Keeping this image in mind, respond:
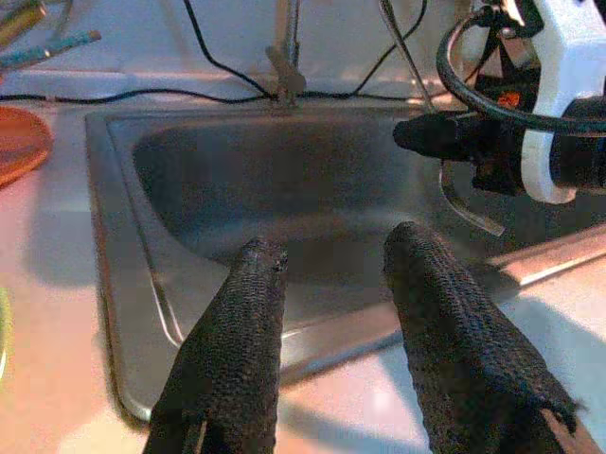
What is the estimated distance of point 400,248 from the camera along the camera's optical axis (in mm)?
91

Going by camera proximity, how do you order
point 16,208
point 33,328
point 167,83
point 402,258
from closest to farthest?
point 402,258 → point 33,328 → point 16,208 → point 167,83

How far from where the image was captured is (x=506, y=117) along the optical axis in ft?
0.531

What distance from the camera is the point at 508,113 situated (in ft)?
0.528

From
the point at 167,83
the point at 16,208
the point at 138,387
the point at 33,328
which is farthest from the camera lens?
the point at 167,83

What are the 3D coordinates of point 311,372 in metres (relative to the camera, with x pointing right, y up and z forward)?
(0.002, -0.053, 0.142)

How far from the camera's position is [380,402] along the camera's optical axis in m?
0.137

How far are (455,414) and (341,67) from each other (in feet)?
2.018

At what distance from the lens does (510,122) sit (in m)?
0.161

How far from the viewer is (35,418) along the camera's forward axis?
0.393ft

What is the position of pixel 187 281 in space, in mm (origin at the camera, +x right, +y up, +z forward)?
(-57, -25, 183)

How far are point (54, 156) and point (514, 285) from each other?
13.80 inches

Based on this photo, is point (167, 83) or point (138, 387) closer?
point (138, 387)

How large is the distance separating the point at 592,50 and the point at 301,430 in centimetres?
20.6

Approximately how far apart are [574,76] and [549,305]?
0.113 metres

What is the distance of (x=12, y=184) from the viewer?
0.263m

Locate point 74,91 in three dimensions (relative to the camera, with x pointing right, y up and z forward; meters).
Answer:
(-0.272, 0.164, 0.442)

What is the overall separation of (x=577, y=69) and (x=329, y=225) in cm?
42.3

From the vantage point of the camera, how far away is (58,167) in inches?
11.57

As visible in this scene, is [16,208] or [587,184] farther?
[16,208]

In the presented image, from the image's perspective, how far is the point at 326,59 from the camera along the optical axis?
58.6 centimetres

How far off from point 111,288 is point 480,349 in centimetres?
16.2

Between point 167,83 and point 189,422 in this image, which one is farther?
point 167,83
